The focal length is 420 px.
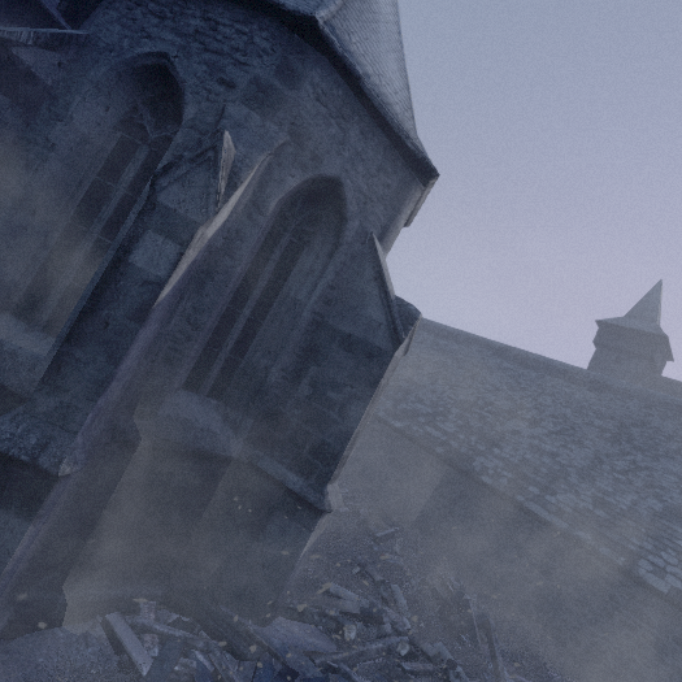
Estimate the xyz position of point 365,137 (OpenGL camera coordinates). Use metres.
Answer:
(0.36, 2.92, -5.79)

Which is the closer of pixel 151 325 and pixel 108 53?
pixel 151 325

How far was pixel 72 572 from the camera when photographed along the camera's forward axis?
503 centimetres

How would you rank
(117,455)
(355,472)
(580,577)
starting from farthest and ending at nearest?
(355,472)
(580,577)
(117,455)

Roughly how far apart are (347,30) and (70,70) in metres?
3.58

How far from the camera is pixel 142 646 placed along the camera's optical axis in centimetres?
511

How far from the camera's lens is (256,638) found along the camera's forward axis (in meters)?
5.67

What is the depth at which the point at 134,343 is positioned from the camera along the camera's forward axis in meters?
3.94

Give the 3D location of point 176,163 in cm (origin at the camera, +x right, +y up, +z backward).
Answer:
(-148, 161, -373)

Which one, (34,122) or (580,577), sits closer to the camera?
(34,122)

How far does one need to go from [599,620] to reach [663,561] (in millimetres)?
2207

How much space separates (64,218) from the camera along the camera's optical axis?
207 inches

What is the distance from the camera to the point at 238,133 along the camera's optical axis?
4.72 meters

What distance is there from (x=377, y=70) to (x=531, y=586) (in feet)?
44.0

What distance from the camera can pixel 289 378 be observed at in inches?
252

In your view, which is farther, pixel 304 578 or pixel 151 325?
pixel 304 578

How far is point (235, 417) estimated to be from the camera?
6.13m

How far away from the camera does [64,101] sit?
4.98 meters

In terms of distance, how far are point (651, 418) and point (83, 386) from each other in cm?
1865

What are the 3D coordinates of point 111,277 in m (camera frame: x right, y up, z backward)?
(-2.03, 0.57, -3.73)

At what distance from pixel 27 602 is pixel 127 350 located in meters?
3.21

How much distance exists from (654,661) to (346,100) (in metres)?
13.6

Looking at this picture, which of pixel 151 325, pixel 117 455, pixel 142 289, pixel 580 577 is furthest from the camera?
pixel 580 577
